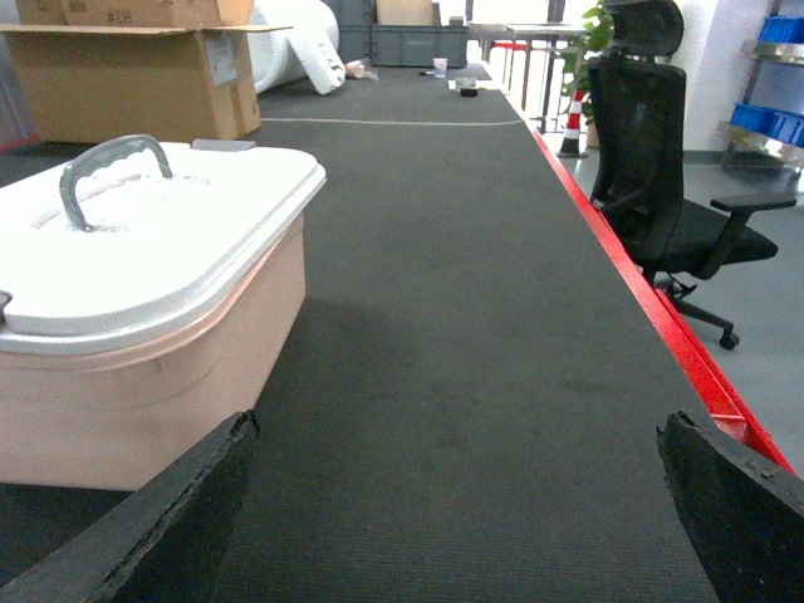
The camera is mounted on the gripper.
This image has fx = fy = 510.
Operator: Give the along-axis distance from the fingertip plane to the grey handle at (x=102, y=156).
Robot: 0.28m.
